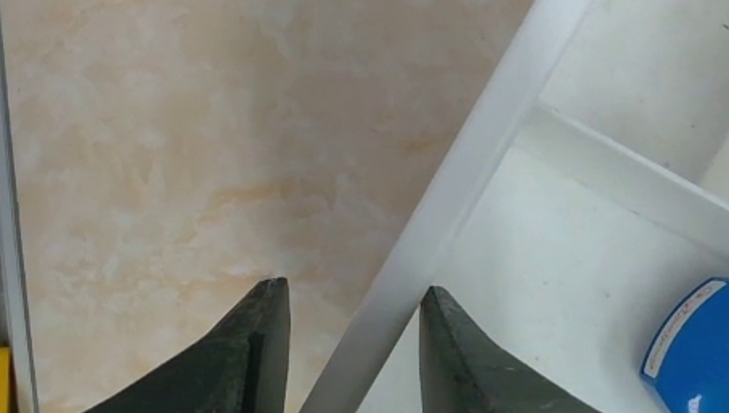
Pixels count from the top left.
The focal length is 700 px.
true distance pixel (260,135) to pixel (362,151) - 6.0 cm
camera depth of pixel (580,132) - 16.2 cm
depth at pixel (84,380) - 41.0 cm
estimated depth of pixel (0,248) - 44.3 cm
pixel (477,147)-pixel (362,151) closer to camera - pixel (477,147)
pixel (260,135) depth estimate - 40.2 cm
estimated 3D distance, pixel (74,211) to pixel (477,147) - 34.0 cm
